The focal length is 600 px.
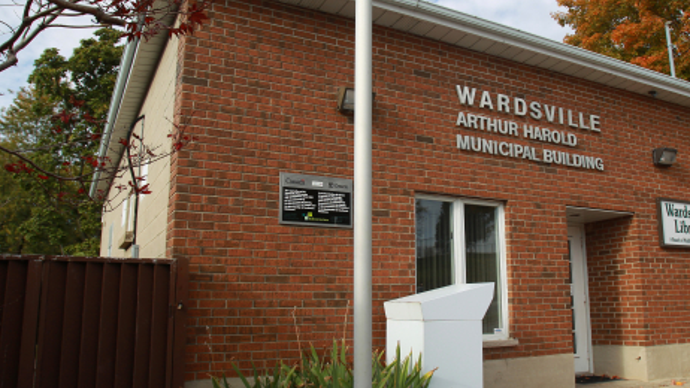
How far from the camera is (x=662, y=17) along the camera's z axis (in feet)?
54.6

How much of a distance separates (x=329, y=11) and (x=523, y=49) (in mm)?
2770

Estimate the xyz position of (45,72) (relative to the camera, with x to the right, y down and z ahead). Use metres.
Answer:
(-11.44, -4.67, 24.23)

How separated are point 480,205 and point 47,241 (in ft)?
73.8

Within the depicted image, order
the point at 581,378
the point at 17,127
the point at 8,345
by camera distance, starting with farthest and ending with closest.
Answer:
the point at 17,127, the point at 581,378, the point at 8,345

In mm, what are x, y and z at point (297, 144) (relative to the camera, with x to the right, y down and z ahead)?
(-493, -534, 6492)

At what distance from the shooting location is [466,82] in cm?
777

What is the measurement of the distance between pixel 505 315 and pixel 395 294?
1.68 metres

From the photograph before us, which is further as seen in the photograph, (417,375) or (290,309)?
(290,309)

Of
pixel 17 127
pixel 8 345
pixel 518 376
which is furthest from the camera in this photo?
pixel 17 127

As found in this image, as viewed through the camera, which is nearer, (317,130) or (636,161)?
(317,130)

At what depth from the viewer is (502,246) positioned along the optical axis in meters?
7.60

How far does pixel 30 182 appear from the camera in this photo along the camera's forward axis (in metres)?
20.5

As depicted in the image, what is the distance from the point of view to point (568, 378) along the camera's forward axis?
7.61m

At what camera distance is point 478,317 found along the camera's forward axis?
5.75 meters

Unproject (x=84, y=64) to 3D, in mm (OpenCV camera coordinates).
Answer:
(-10364, -5162, 25098)

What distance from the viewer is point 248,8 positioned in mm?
6551

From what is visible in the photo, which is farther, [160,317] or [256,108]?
[256,108]

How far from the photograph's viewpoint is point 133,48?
7938 mm

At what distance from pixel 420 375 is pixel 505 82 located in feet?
14.6

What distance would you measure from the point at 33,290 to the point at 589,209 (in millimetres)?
6891

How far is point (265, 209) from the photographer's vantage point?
6.21 meters

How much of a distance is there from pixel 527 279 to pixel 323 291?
2.88 meters
